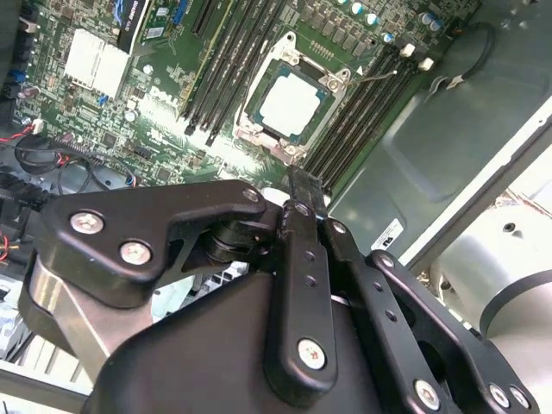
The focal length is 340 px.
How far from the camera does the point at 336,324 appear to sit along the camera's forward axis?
83 millimetres

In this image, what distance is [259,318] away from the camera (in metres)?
0.07

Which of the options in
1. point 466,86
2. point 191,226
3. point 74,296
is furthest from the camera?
point 466,86

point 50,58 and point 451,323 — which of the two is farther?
point 50,58

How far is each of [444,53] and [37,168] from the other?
1.264 feet

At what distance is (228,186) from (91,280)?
54 millimetres

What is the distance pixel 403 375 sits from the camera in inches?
2.61

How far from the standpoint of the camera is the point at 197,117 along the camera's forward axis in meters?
0.31

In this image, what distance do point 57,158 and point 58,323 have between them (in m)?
0.31

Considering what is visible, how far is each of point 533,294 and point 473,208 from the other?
0.19 meters

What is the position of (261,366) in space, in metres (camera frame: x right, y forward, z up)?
(-0.002, 0.063, -0.030)

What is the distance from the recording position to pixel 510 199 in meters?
0.38

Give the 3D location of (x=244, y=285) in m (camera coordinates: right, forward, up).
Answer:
(-0.007, 0.081, -0.019)

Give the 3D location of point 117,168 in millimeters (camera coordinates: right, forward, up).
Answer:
(-158, 341, 37)

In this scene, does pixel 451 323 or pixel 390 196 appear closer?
pixel 451 323

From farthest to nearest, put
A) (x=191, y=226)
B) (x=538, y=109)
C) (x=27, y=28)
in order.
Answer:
1. (x=27, y=28)
2. (x=538, y=109)
3. (x=191, y=226)

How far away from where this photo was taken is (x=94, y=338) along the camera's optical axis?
0.204ft

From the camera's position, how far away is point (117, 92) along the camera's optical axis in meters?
0.30

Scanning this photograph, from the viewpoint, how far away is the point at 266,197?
0.13 metres

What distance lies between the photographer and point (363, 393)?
0.07 m

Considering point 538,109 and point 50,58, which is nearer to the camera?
point 538,109

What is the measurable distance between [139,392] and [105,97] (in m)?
0.31

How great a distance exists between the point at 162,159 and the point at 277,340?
30.3cm
